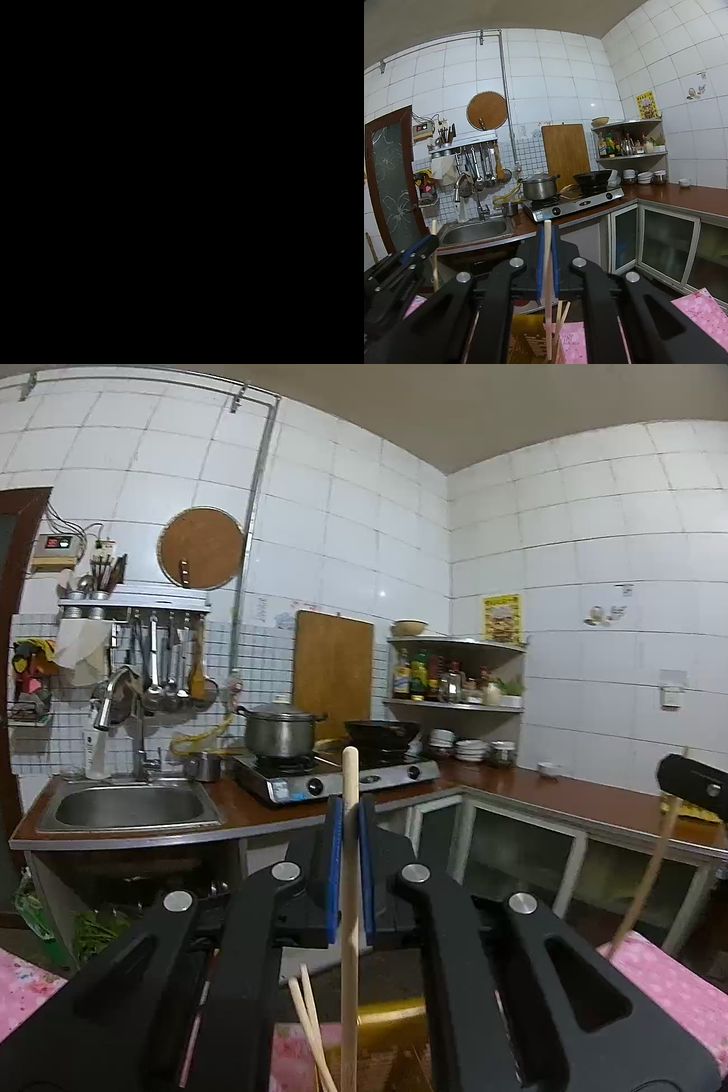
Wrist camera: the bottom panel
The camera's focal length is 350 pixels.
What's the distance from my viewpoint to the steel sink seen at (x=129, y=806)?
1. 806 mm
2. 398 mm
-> 1. 806 mm
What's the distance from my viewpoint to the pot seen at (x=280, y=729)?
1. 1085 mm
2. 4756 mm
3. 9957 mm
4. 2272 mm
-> 1. 1085 mm
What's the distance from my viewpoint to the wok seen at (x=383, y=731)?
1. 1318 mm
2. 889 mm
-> 1. 1318 mm
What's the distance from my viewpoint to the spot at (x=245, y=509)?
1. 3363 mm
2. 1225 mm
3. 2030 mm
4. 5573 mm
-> 2. 1225 mm
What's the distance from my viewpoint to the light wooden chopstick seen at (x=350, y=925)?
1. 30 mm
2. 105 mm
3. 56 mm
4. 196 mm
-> 2. 105 mm
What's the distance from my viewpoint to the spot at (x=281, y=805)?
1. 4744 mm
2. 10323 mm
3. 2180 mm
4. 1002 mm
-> 4. 1002 mm
